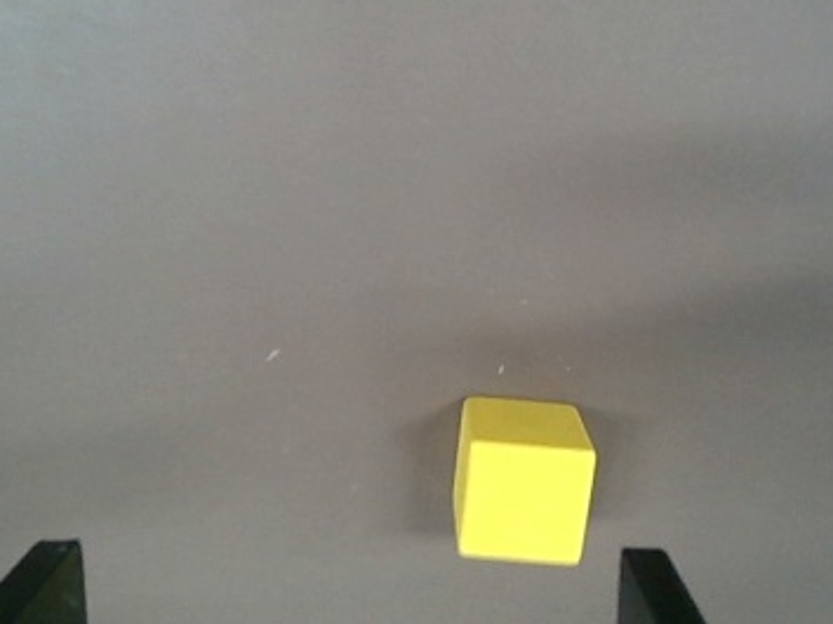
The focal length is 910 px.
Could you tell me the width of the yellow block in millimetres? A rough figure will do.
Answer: 55 mm
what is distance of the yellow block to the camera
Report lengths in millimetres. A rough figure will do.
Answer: 356 mm
